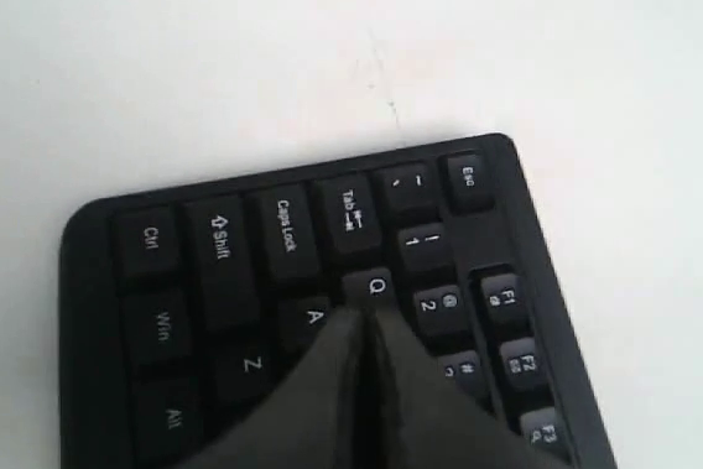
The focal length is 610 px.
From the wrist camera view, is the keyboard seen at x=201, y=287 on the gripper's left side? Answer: yes
